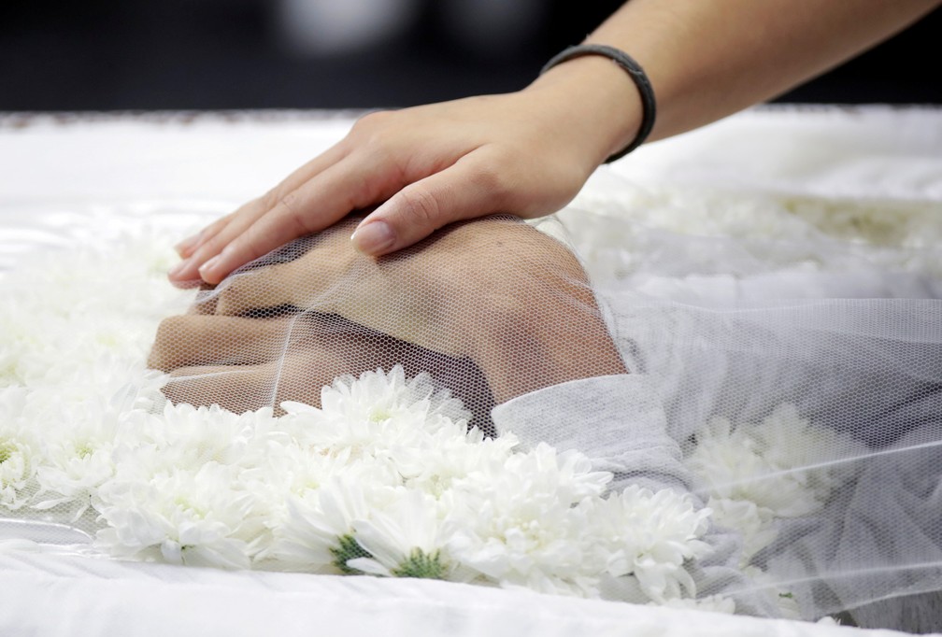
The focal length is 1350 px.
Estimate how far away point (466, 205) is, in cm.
50.7
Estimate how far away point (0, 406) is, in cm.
46.1
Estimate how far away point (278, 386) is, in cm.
47.1
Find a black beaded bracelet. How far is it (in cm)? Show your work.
Location: (634, 77)
Opposite edges: (583, 44), (652, 128)
Apparent size = √((652 - 583)² + (128 - 44)²) = 109 px
Actual size ≈ 4.7 cm
Distance from the camera = focal length × actual size / apparent size = 1350 × 4.7 / 109 = 58.2 cm
